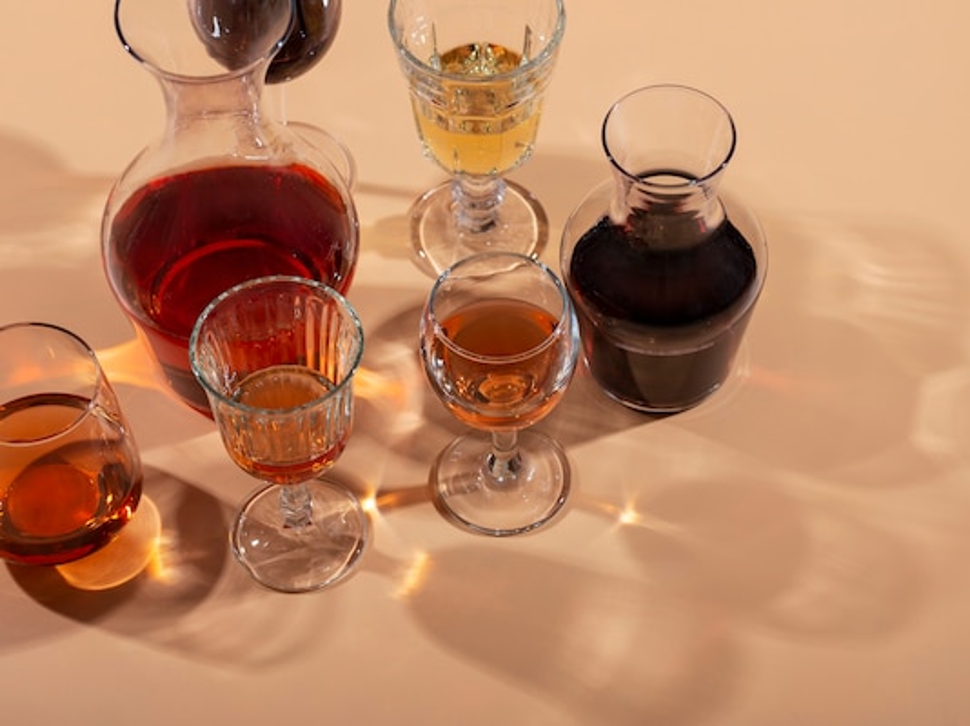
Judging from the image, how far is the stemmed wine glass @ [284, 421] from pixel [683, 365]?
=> roughly 0.192 m
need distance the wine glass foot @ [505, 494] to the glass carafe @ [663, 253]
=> roughly 0.134 m
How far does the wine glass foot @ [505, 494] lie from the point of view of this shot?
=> roughly 1.057 m
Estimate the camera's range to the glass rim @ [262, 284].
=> roughly 0.998 m
